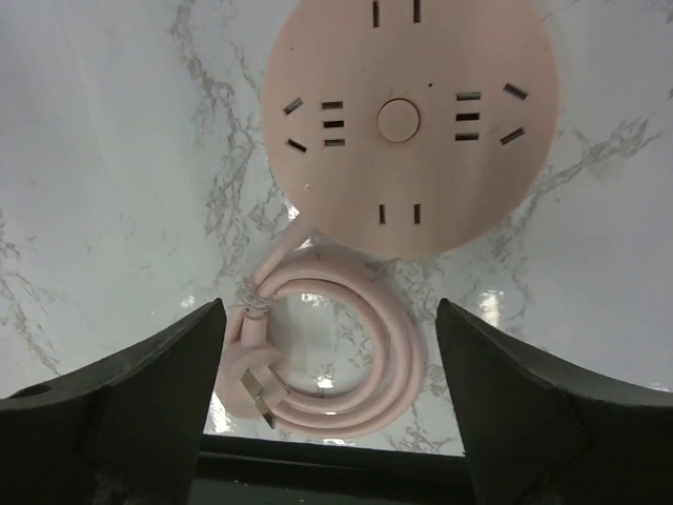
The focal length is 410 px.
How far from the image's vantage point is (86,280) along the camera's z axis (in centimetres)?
23.5

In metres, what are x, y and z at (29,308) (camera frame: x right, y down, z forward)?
(-0.190, 0.034, 0.254)

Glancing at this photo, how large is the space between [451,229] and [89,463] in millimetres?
124

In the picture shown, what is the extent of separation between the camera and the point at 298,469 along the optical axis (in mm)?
257

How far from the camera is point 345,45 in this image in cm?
13.4

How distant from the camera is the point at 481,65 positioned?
0.419 feet

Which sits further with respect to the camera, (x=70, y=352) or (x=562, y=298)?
(x=70, y=352)

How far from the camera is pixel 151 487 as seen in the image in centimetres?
8.1

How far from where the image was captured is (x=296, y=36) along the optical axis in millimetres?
137

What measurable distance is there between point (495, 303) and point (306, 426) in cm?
12.5

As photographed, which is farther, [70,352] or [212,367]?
[70,352]

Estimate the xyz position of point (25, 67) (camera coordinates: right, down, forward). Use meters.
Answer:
(-0.148, -0.089, 0.195)

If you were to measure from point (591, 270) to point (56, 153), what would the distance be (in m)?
0.260

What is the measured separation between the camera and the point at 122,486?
0.234 ft

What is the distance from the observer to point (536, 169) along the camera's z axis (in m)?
0.135

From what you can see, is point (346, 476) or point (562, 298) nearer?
point (562, 298)

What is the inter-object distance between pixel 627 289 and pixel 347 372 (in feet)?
0.438

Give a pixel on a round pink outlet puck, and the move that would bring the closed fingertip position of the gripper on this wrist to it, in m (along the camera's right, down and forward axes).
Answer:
(410, 117), offset (0.027, -0.066, -0.012)
